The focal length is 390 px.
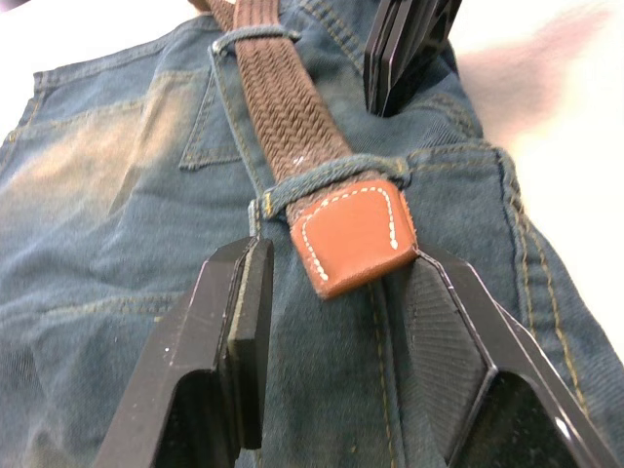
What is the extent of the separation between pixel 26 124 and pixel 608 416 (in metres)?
0.390

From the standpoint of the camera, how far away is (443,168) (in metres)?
0.123

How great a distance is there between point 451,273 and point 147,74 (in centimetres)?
28.0

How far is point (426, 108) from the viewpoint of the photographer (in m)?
0.149

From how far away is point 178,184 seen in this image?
7.30 inches

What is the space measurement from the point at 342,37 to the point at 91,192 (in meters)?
0.166

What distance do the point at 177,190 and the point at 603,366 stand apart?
17.0cm

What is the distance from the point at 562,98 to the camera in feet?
0.578

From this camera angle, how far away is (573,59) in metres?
0.187

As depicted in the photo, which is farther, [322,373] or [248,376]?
[322,373]

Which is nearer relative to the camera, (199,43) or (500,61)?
(500,61)

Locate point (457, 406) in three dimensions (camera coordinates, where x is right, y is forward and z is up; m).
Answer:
(0.025, 0.065, -0.029)

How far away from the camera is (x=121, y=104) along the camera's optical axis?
0.273 m

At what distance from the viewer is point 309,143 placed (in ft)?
0.432

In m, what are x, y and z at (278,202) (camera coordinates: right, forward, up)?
(-0.009, 0.118, 0.009)

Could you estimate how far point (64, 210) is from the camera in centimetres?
22.8

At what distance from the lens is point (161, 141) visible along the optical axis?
0.211 meters

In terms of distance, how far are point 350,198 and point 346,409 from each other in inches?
2.12

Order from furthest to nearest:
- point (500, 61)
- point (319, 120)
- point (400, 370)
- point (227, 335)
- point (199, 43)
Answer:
point (199, 43) > point (500, 61) > point (319, 120) > point (400, 370) > point (227, 335)

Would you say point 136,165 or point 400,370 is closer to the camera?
point 400,370

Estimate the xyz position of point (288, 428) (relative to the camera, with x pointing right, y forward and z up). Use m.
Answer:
(-0.005, 0.097, -0.050)

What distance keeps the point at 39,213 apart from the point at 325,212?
0.220 meters

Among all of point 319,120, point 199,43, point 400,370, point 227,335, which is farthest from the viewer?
point 199,43
